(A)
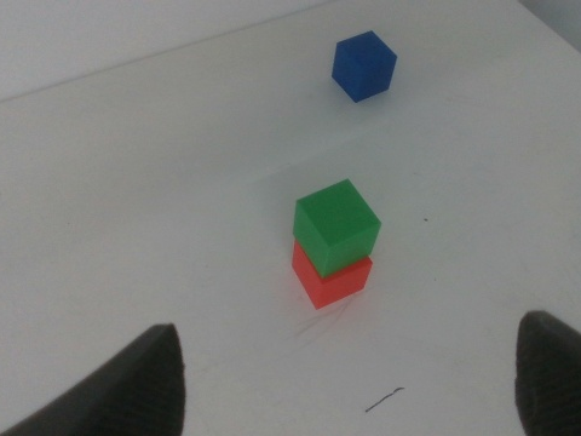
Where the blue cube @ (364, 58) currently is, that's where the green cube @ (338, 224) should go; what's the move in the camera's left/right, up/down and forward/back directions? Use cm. right by 2.9, up by 18.6, forward by 18.3
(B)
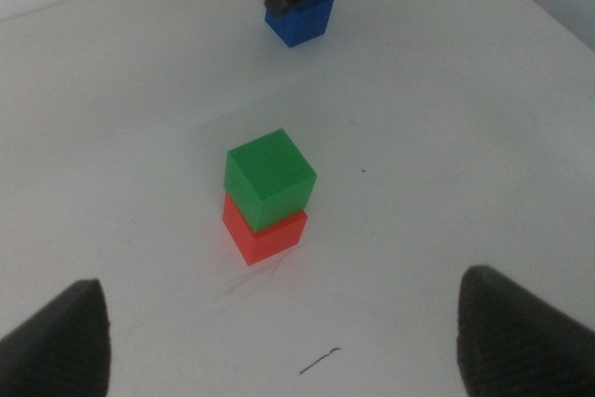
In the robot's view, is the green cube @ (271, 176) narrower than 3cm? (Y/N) N
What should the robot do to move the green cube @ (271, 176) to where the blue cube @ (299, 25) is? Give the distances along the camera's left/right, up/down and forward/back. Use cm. right by 2.9, up by 16.3, forward by 19.5
